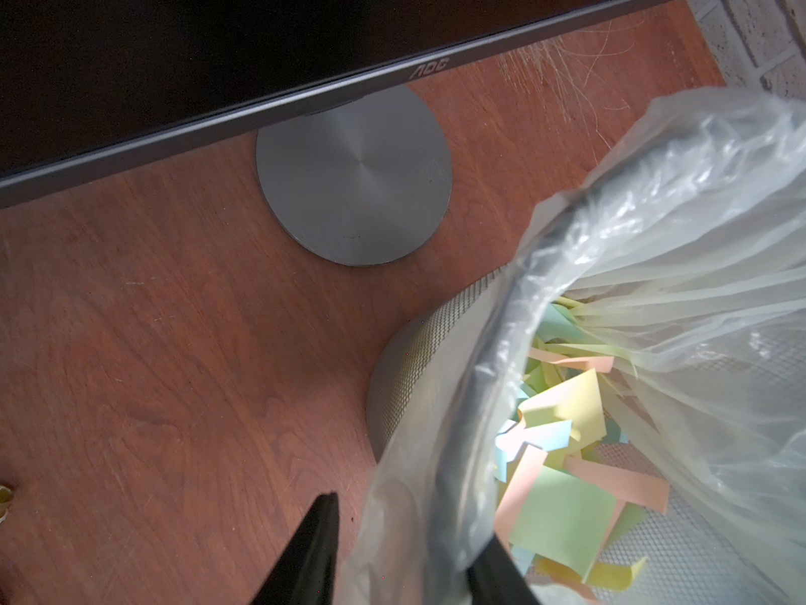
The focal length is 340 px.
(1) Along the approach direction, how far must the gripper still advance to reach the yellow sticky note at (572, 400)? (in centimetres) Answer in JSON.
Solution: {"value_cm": 9.6}
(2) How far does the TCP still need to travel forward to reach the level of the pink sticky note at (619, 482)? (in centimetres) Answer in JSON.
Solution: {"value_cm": 7.8}
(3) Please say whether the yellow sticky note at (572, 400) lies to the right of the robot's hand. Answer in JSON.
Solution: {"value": true}
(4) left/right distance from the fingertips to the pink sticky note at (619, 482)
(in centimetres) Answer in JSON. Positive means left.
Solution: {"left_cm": -13.8}
